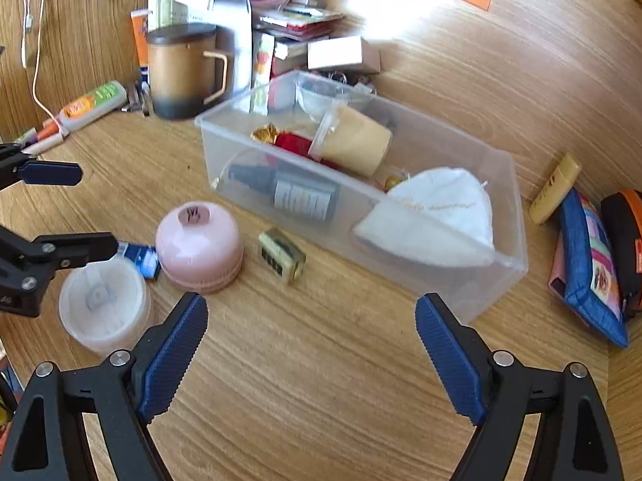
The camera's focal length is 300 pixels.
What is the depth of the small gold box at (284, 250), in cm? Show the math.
True span ≈ 2.4 cm
Endpoints: (268, 265), (293, 242)
Span in the image = √((293 − 268)² + (265 − 242)²) = 34 px
Depth = focal length × true span ÷ span in the image = 300 × 2.4 ÷ 34 = 21.2 cm
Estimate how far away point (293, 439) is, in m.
0.134
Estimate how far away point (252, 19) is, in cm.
28.5
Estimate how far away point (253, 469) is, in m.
0.117
